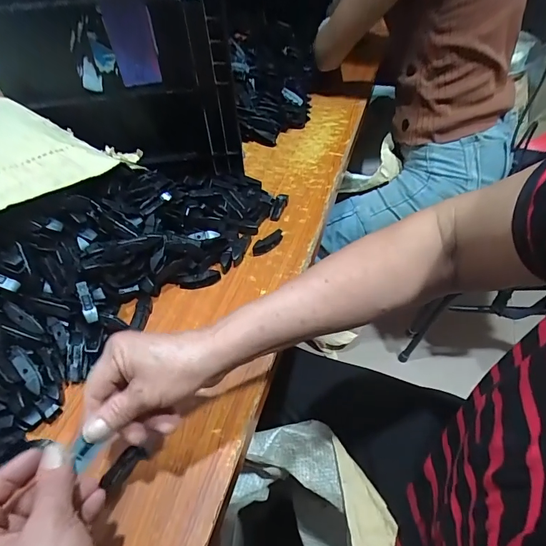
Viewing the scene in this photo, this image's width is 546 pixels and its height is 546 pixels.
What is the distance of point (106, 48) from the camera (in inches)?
20.09

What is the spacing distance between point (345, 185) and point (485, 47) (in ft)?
1.014

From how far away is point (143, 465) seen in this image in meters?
0.365

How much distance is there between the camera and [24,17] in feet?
1.559

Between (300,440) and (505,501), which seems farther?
(300,440)

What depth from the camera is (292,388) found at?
535mm

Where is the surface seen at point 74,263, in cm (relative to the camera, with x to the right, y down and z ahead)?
(-23.7, -1.0, 47.3)

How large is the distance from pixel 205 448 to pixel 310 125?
60.8 cm

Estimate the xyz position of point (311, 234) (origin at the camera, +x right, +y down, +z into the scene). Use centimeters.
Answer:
(5.4, -5.3, 56.1)

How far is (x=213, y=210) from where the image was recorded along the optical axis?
555 millimetres

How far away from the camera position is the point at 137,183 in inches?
21.34

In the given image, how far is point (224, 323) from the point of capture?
31.0 centimetres

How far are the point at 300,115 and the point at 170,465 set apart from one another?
0.635 m

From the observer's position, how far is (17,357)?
400 millimetres

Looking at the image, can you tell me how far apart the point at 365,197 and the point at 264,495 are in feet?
1.824

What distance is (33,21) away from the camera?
1.573 feet

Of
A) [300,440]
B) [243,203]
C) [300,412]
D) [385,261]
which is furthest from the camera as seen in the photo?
[243,203]

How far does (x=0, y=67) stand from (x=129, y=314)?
13.90 inches

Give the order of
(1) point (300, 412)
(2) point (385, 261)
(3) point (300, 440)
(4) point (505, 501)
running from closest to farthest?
1. (4) point (505, 501)
2. (2) point (385, 261)
3. (3) point (300, 440)
4. (1) point (300, 412)

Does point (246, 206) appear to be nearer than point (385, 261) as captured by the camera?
No

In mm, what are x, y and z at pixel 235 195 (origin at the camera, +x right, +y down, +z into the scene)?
(-55, -114, 595)

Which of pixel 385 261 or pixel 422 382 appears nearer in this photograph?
pixel 385 261

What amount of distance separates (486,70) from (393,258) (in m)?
0.531
